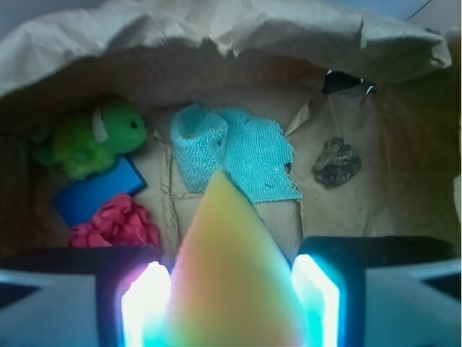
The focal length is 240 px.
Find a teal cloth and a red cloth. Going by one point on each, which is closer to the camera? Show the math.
Teal cloth: at (233, 140), depth ≈ 19.8 cm
Red cloth: at (120, 223), depth ≈ 15.8 cm
Compare the depths: 15.8 < 19.8
Answer: red cloth
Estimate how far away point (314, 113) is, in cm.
20.3
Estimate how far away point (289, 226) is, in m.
0.21
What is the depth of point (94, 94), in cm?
15.8
